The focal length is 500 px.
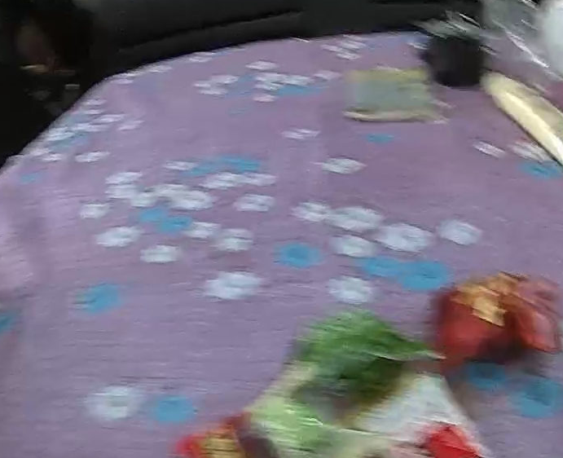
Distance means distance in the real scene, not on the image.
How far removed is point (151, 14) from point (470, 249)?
4.786 ft

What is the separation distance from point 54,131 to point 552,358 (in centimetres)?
59.3

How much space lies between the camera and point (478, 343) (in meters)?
0.202

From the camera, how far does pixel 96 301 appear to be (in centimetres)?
29.8

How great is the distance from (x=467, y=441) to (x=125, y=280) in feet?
0.749

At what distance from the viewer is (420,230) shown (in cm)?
29.7

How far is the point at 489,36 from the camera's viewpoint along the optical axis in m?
0.461

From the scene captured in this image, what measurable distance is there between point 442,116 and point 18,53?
0.887 m

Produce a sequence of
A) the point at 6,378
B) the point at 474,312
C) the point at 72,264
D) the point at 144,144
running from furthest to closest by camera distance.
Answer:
the point at 144,144 > the point at 72,264 > the point at 6,378 > the point at 474,312

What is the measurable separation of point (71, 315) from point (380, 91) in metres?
0.345

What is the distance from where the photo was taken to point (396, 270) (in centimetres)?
27.3

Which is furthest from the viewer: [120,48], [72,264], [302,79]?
[120,48]

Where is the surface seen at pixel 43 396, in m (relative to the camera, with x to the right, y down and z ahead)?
(-0.129, 0.090, 0.240)

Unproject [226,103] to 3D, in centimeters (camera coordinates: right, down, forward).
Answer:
(-5.2, -13.4, 52.5)

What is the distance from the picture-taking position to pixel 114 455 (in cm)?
20.3

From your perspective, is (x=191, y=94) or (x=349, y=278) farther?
(x=191, y=94)

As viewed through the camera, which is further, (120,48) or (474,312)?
(120,48)

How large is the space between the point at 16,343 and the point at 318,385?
0.678 ft

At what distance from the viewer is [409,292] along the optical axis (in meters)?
0.258

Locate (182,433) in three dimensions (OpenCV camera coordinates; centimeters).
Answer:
(-4.3, 9.2, 21.0)

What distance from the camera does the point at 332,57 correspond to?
0.578 metres

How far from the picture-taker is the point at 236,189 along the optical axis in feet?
1.217

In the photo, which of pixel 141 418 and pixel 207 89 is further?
pixel 207 89
